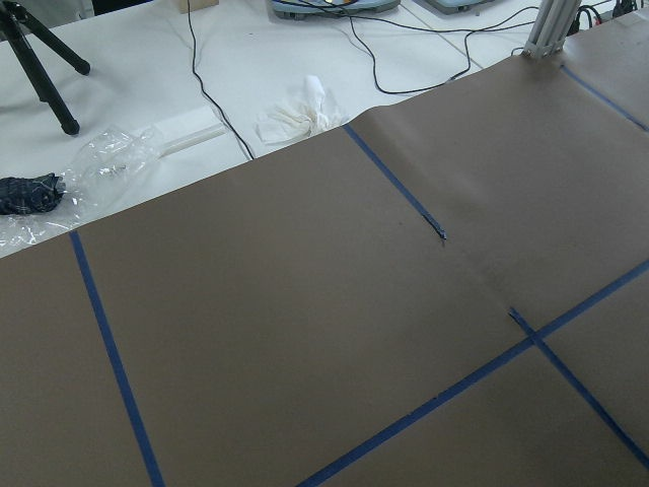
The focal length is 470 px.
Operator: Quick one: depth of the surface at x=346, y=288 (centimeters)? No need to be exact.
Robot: 55
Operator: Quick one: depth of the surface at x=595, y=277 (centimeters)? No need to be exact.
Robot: 56
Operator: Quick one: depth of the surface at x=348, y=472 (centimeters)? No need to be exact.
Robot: 44
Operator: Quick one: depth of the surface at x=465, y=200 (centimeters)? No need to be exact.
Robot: 63
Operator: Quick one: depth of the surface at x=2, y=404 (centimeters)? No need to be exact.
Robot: 47
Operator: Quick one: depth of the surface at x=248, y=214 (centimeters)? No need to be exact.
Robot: 61
